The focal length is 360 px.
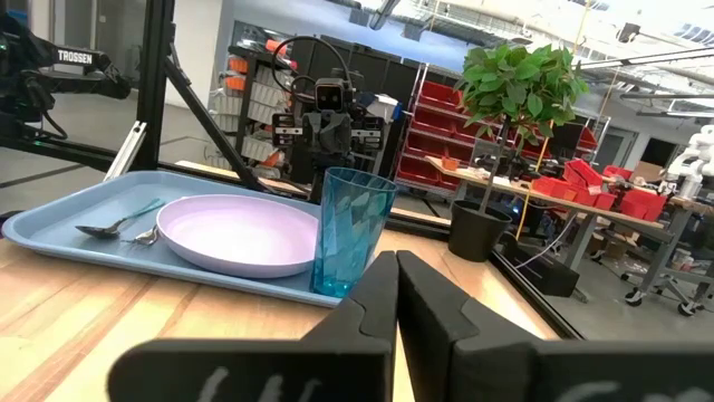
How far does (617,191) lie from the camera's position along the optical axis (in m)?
2.501

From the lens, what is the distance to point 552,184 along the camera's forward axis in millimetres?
2470

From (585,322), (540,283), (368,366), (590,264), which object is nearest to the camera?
(368,366)

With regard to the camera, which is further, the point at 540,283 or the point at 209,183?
the point at 540,283

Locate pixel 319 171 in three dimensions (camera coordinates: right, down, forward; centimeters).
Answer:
(-7.9, -6.3, 73.3)

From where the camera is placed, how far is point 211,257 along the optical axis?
1.327 feet

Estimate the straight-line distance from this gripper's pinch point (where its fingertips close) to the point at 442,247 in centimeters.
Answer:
63.1

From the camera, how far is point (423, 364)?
74 millimetres

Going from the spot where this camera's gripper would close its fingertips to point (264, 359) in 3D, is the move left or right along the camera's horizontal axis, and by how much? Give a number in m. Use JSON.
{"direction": "left", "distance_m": 0.020}

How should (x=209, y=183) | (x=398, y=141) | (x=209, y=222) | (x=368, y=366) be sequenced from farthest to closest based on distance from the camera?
(x=398, y=141)
(x=209, y=183)
(x=209, y=222)
(x=368, y=366)

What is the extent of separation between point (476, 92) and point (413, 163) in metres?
3.924

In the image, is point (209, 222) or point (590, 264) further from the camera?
point (590, 264)

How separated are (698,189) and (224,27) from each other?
526.3 cm

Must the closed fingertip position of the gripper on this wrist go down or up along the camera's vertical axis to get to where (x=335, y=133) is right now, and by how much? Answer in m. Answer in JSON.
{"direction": "up", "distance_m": 0.120}

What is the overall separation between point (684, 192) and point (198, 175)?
10.368 feet

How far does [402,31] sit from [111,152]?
190.12 inches

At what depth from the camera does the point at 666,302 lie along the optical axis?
3034 millimetres

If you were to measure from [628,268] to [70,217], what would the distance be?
420.0 cm

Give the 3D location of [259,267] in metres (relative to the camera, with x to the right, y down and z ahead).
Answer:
(-0.114, 0.075, 0.413)

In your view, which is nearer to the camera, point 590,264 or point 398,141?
point 590,264

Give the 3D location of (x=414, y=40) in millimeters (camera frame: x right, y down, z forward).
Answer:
(768, -2211, 4900)

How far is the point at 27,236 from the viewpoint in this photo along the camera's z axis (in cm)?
40.8

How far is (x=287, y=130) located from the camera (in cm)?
58.1

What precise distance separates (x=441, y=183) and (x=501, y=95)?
3999 mm

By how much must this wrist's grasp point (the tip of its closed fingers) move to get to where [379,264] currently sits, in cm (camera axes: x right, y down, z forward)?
(-0.5, -0.3, -1.8)

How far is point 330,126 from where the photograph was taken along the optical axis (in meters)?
0.525

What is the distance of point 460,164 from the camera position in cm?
287.6
